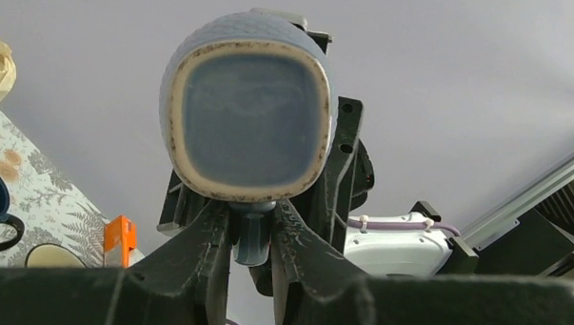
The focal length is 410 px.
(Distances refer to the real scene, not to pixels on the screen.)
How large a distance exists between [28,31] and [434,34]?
2.361ft

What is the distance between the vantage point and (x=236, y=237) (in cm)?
12.3

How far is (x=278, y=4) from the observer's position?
0.70 meters

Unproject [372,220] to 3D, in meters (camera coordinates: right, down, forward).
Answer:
(0.094, 0.064, 0.466)

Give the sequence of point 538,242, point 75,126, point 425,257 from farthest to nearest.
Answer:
point 538,242 → point 75,126 → point 425,257

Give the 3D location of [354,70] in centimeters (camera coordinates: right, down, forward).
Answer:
(12.2, -16.9, 75.6)

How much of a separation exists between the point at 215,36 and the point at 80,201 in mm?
681

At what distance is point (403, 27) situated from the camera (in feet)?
2.43

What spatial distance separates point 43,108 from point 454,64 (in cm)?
75.9

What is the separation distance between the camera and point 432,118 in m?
0.81

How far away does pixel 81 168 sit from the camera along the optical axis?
0.74 meters

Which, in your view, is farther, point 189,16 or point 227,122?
point 189,16

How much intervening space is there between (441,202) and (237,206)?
0.82 metres

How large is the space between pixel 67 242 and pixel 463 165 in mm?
738

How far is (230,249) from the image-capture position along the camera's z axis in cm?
13.2

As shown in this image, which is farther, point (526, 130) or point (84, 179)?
point (526, 130)

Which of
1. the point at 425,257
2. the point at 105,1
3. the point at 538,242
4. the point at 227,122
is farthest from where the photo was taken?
the point at 538,242

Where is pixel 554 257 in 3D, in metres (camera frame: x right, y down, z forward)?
(0.592, 0.211, 0.957)

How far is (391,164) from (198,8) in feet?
1.54

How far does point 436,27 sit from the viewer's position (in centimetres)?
74.9

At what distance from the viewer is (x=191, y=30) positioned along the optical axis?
698 millimetres

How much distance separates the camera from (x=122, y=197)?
771mm

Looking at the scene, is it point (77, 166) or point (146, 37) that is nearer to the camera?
point (146, 37)
